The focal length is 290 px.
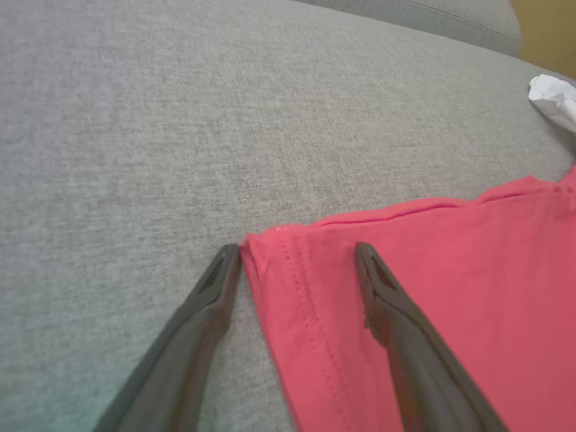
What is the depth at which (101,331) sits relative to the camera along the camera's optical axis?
73mm

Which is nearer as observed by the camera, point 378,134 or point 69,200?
point 69,200

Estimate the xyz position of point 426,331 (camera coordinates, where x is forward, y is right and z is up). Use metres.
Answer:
(0.069, 0.034, -0.028)

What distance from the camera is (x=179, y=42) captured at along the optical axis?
5.16 inches

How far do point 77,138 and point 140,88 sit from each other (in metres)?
0.03

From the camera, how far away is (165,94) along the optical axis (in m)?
0.11

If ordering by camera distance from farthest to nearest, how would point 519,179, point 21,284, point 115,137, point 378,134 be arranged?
point 519,179
point 378,134
point 115,137
point 21,284

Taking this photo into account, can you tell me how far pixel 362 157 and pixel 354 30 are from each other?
0.369ft

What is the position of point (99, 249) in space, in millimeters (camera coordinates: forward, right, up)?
(82, -52, -9)

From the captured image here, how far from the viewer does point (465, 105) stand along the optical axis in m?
0.20

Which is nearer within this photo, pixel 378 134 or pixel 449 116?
pixel 378 134

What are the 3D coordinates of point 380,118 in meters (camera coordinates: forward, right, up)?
(0.157, 0.049, 0.052)

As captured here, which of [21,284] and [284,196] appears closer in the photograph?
[21,284]

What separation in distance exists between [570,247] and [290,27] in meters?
0.21

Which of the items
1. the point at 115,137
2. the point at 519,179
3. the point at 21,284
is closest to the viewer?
the point at 21,284

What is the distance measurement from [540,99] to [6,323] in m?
0.36

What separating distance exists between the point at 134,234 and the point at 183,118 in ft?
0.16

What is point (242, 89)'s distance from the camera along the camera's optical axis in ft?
0.42

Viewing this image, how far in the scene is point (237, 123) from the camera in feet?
0.39

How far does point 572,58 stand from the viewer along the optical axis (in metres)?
0.53

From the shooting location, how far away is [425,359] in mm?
63

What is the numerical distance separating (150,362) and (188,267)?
30mm

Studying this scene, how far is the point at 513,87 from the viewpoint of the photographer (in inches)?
9.95
